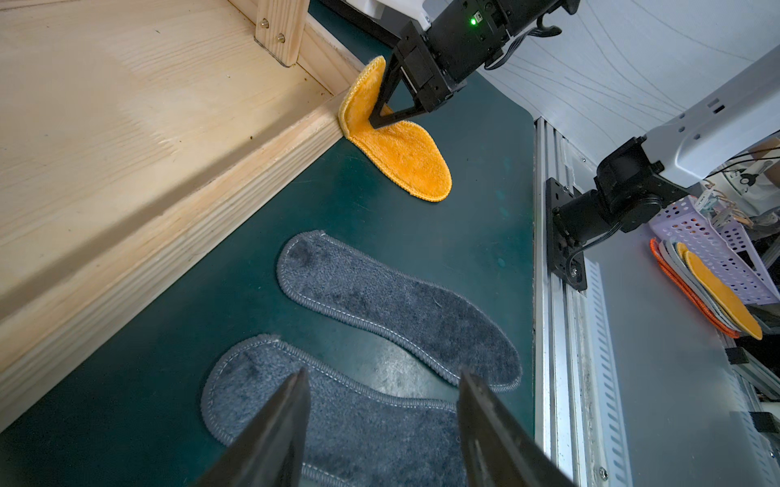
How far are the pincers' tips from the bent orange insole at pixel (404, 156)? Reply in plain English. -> The bent orange insole at pixel (404, 156) is 281 millimeters away.
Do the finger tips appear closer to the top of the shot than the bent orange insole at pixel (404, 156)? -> No.
